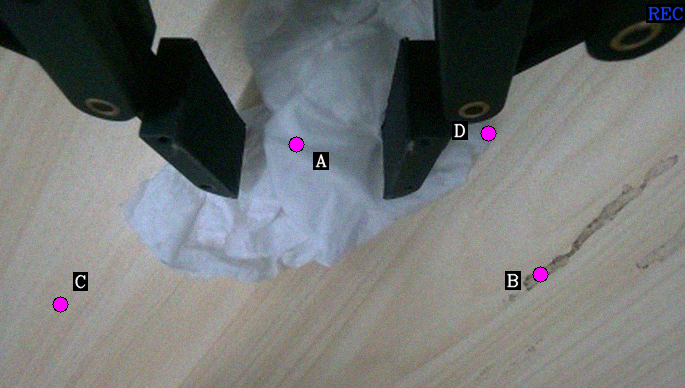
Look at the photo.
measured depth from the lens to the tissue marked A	8.6cm
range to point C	14.0cm
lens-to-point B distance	12.2cm
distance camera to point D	10.7cm
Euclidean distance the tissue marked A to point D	6.0cm
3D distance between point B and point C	18.5cm
